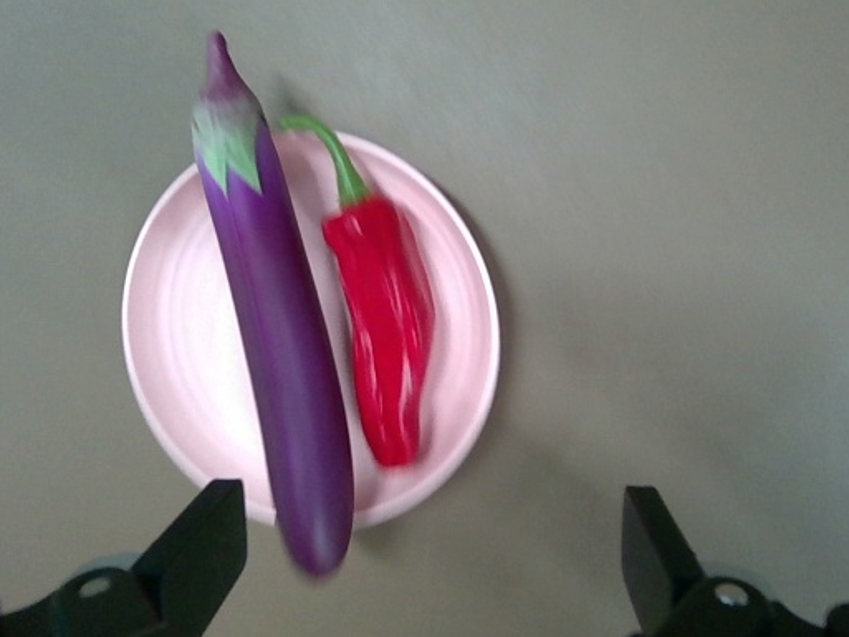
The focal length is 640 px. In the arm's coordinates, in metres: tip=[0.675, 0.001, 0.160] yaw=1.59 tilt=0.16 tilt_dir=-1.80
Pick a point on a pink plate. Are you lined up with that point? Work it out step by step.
Pink plate: pixel (172, 341)
Spot straight below the gripper: (506, 384)
Offset right in the image: about -0.180 m
Offset up in the image: about 0.022 m
Image right, in the arm's axes = (cos(yaw), sin(yaw)) = (cos(1.59), sin(1.59)) = (-0.019, 1.000)
Image up, in the arm's axes = (-sin(yaw), cos(yaw)) = (-1.000, -0.019)
Move = offset right * image right + offset up * image up = -0.180 * (-0.019, 1.000) + 0.022 * (-1.000, -0.019) = (-0.019, -0.180) m
Target = tip + move = (0.675, 0.001) + (-0.019, -0.180) = (0.656, -0.179) m
Distance to move = sqrt((-0.019)^2 + (-0.180)^2) = 0.181 m
Lined up (within 0.02 m)? 0.181 >= 0.02, so no
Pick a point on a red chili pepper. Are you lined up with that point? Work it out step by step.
Red chili pepper: pixel (383, 326)
Spot straight below the gripper: (506, 384)
Offset right in the image: about -0.053 m
Offset up in the image: about 0.034 m
Image right, in the arm's axes = (cos(yaw), sin(yaw)) = (cos(1.59), sin(1.59)) = (-0.019, 1.000)
Image up, in the arm's axes = (-sin(yaw), cos(yaw)) = (-1.000, -0.019)
Move = offset right * image right + offset up * image up = -0.053 * (-0.019, 1.000) + 0.034 * (-1.000, -0.019) = (-0.033, -0.054) m
Target = tip + move = (0.675, 0.001) + (-0.033, -0.054) = (0.642, -0.053) m
Distance to move = sqrt((-0.033)^2 + (-0.054)^2) = 0.063 m
Lined up (within 0.02 m)? 0.063 >= 0.02, so no
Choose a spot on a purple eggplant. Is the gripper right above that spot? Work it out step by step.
Purple eggplant: pixel (282, 356)
Spot straight below the gripper: (506, 384)
Offset right in the image: about -0.096 m
Offset up in the image: about 0.023 m
Image right, in the arm's axes = (cos(yaw), sin(yaw)) = (cos(1.59), sin(1.59)) = (-0.019, 1.000)
Image up, in the arm's axes = (-sin(yaw), cos(yaw)) = (-1.000, -0.019)
Move = offset right * image right + offset up * image up = -0.096 * (-0.019, 1.000) + 0.023 * (-1.000, -0.019) = (-0.021, -0.096) m
Target = tip + move = (0.675, 0.001) + (-0.021, -0.096) = (0.654, -0.095) m
Distance to move = sqrt((-0.021)^2 + (-0.096)^2) = 0.098 m
Lined up (within 0.02 m)? 0.098 >= 0.02, so no
